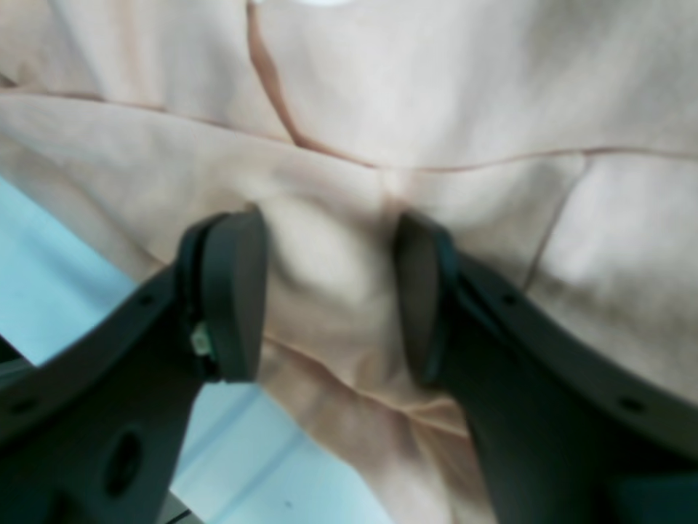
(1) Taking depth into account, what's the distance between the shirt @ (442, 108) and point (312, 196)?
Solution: 43 millimeters
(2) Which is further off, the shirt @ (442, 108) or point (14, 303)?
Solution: Point (14, 303)
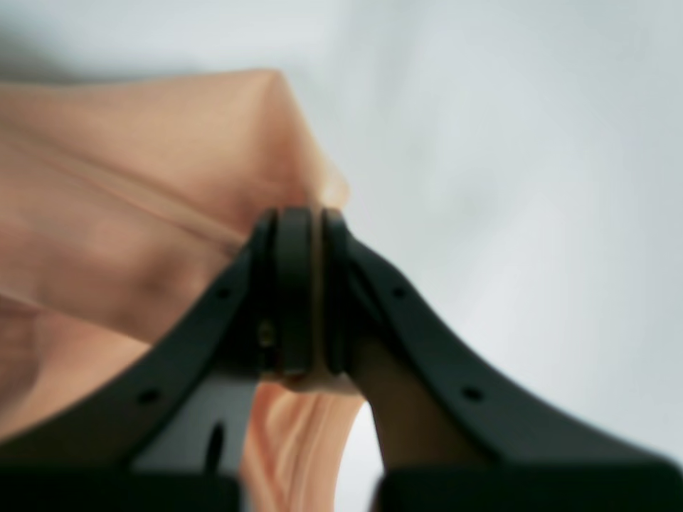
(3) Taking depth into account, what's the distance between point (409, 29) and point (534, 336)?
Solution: 217 millimeters
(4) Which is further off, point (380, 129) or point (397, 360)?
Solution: Point (380, 129)
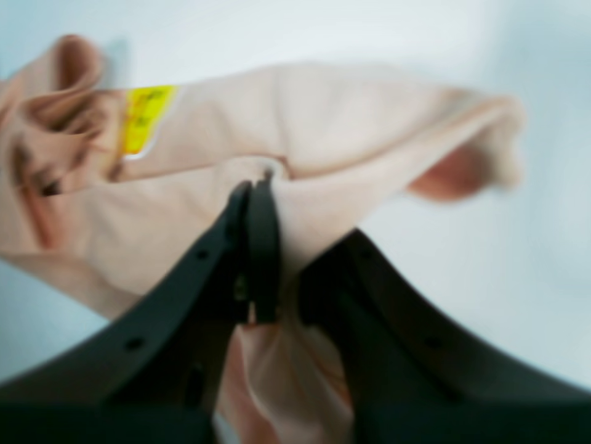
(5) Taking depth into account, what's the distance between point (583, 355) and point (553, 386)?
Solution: 126 millimeters
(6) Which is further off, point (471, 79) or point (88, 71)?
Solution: Point (88, 71)
